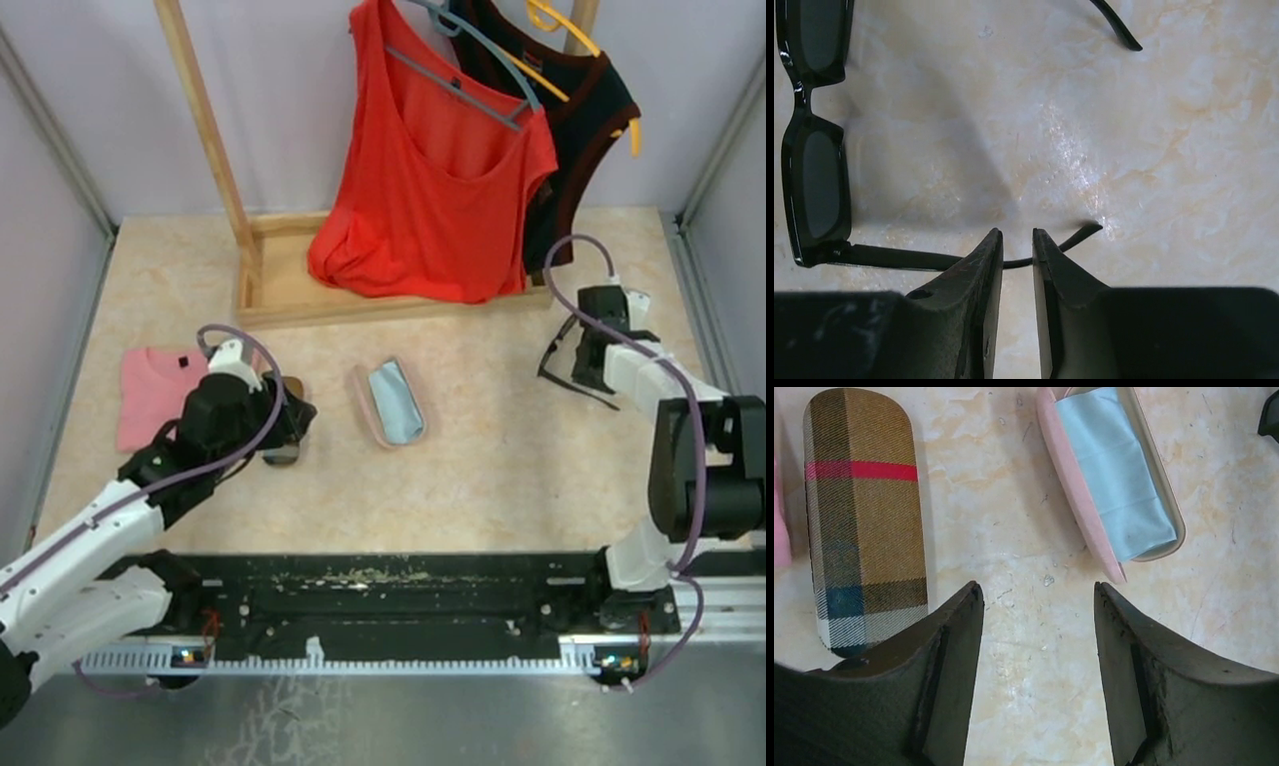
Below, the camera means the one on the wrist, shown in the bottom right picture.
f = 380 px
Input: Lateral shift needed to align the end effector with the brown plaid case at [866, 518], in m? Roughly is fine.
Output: The sideways correction needed to align the end effector with the brown plaid case at [866, 518] is 0.10 meters to the left.
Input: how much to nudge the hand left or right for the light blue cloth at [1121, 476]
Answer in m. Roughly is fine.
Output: The side-to-side move that centers the gripper on the light blue cloth at [1121, 476] is 0.07 meters to the right.
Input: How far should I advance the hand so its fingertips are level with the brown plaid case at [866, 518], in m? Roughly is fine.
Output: For the fingertips to be even with the brown plaid case at [866, 518], the arm must advance 0.06 meters.
